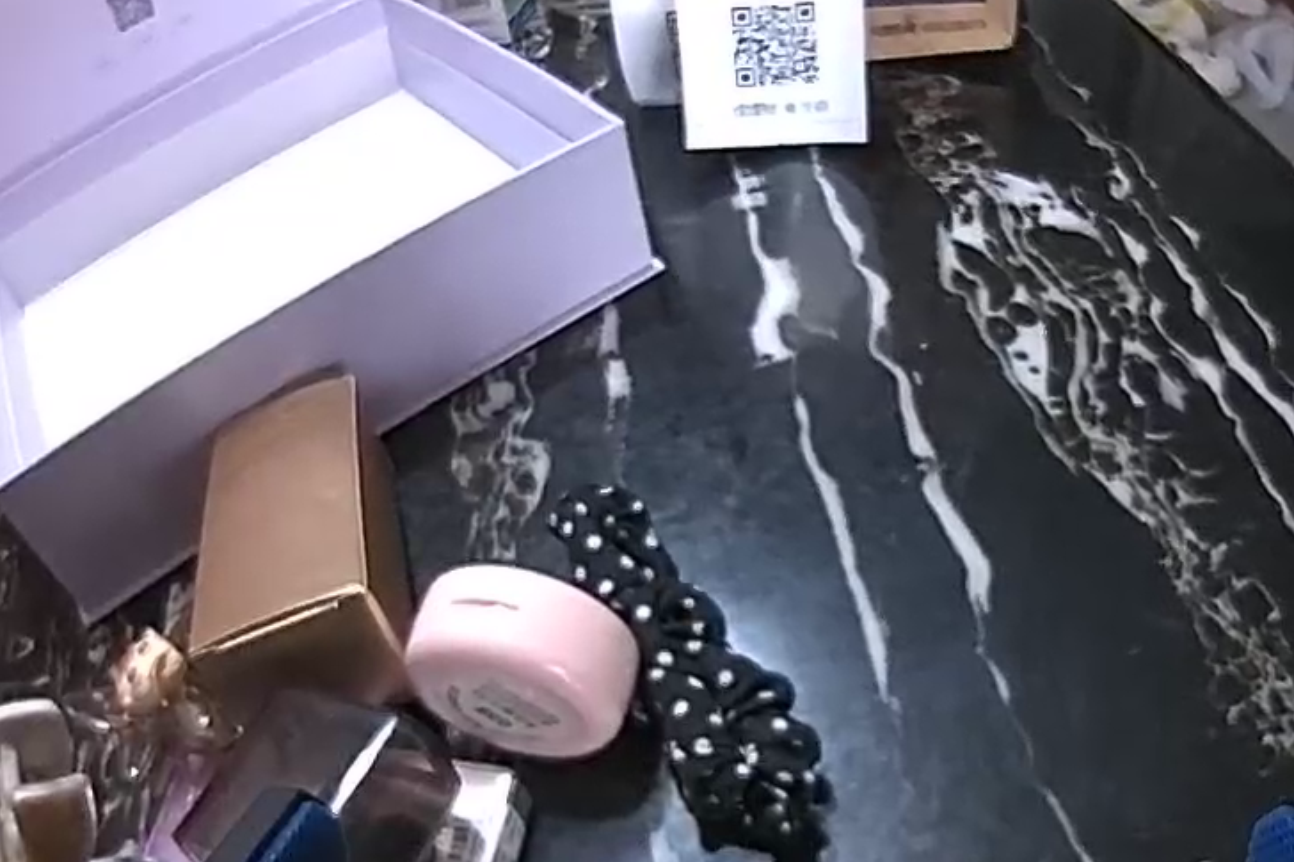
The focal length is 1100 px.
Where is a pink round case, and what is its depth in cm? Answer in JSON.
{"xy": [521, 665], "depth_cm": 21.3}
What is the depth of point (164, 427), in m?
0.271
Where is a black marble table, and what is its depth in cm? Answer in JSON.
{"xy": [998, 507], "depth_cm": 28.4}
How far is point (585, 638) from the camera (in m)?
0.217
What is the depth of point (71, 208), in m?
0.397
